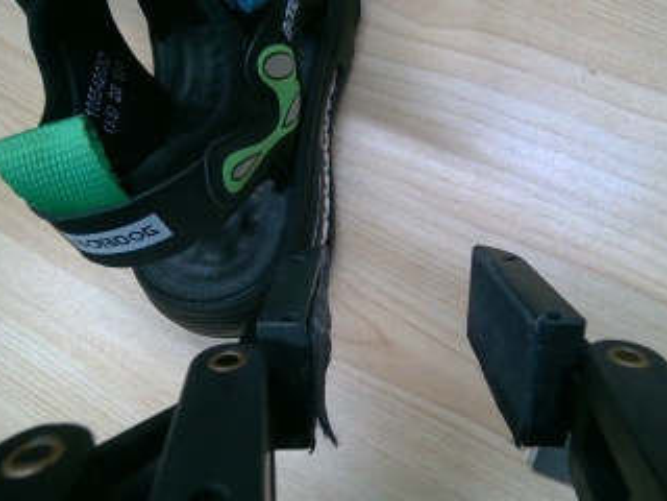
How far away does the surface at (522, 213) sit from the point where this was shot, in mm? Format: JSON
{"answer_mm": 166}

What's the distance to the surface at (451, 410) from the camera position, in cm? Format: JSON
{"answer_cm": 15.9}

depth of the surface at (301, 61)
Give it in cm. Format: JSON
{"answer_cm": 16.3}

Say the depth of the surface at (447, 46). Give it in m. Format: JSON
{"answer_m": 0.182}

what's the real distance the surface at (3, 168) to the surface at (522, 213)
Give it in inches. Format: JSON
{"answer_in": 6.1}

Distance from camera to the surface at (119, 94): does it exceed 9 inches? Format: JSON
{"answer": false}

